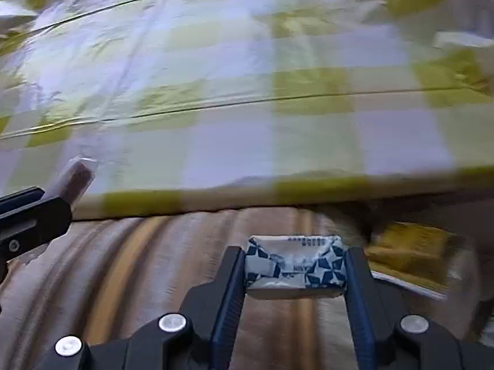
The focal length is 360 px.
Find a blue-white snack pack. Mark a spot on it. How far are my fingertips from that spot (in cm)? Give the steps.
Where the fingertips would meet: at (298, 265), depth ≈ 12.9 cm
Blue-white snack pack: at (294, 265), depth ≈ 11.3 cm
Ahead = object depth - fingertip depth = 11.3 - 12.9 = -1.6 cm
Right of the fingertips ≈ -0.1 cm
Down from the fingertips ≈ -0.4 cm
Total distance = sqrt(ahead^2 + right^2 + down^2) = sqrt((-1.6)^2 + (-0.1)^2 + (-0.4)^2) = 1.7 cm
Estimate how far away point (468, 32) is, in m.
0.258
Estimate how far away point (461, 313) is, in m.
0.184
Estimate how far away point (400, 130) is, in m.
0.227
